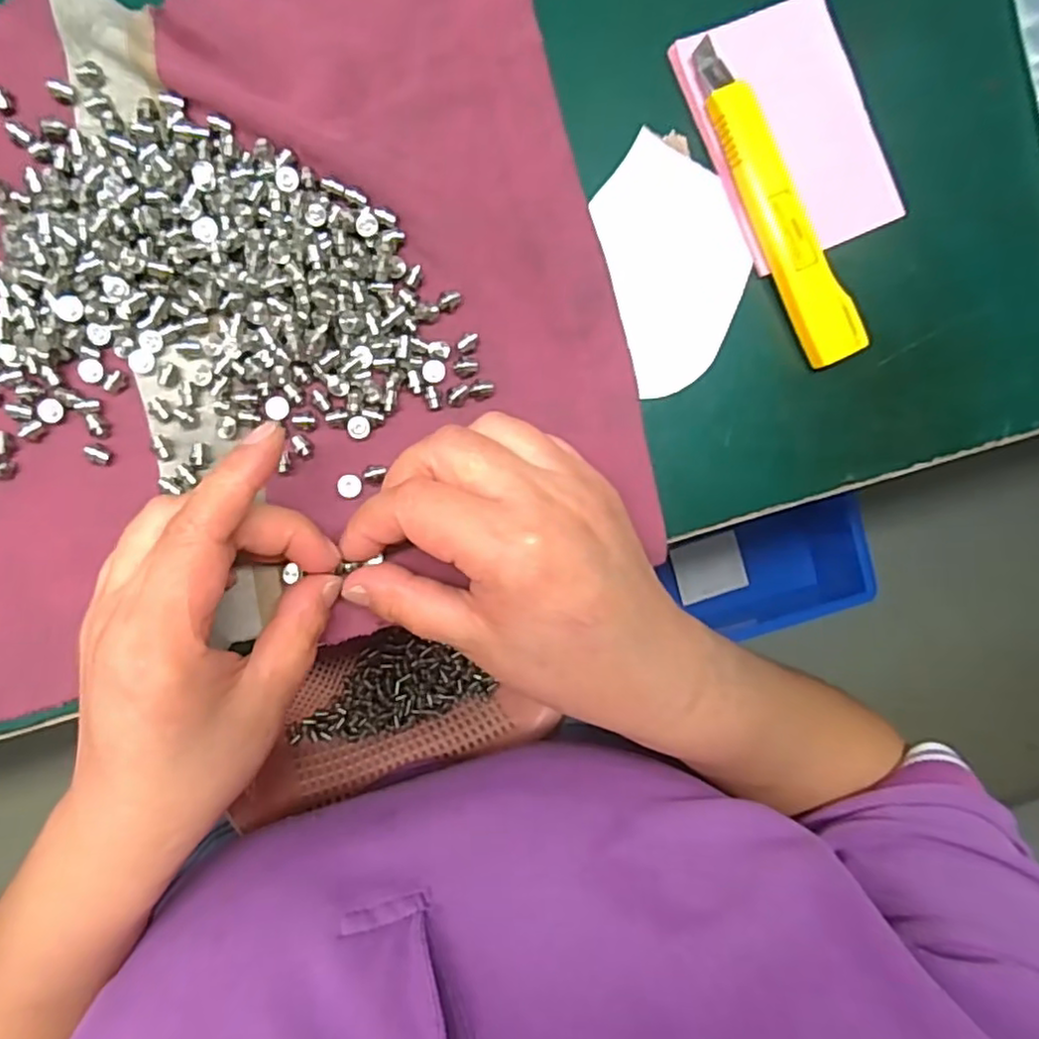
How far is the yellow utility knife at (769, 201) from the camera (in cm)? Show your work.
Edge pixels: (697, 49), (845, 360)
Physical size across the view ≈ 13.3 cm
Size in pixels = √((845 - 697)² + (360 - 49)²) = 344 px
Focal length ≈ 670 px
Distance = focal length · physical size / size in pixels = 670 · 13.3 / 344 = 25.9 cm
